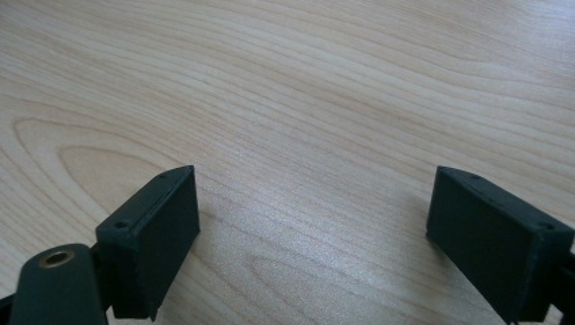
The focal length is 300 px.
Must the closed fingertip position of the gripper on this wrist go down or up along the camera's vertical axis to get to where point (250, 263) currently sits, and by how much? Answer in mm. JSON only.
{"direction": "down", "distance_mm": 28}

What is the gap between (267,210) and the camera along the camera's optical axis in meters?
0.108

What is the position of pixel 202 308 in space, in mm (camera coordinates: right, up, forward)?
(-27, -47, 93)

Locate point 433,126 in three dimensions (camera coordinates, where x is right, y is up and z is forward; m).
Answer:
(0.062, 0.015, 0.125)

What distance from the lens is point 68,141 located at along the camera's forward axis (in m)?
0.123

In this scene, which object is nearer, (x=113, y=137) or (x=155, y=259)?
(x=155, y=259)

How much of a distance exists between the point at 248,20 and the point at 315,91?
0.196ft

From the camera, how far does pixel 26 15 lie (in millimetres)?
162

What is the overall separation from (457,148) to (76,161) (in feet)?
0.508

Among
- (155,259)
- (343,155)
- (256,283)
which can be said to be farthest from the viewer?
(343,155)

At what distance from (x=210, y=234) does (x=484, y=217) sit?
3.24 inches

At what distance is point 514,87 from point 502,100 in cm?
1.1

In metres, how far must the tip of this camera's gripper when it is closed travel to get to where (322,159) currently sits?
0.011

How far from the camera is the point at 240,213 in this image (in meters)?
0.108

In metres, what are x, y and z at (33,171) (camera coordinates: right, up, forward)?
(-0.101, -0.004, 0.116)

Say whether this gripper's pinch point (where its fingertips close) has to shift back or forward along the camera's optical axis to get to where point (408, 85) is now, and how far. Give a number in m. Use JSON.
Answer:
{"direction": "forward", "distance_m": 0.023}

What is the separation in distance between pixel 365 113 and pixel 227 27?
87 millimetres

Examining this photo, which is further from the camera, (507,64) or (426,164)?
(507,64)

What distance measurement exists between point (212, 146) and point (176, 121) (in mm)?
21

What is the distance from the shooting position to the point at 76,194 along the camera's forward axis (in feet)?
0.366

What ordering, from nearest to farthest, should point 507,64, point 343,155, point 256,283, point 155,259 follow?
1. point 155,259
2. point 256,283
3. point 343,155
4. point 507,64

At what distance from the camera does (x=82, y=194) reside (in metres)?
0.111

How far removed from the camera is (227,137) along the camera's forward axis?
0.123 meters

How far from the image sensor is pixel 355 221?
0.106m

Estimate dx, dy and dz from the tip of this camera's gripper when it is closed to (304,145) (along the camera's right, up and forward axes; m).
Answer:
(-0.002, 0.013, 0.009)

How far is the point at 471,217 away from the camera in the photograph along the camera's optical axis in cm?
7.1

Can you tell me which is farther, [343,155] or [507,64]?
[507,64]
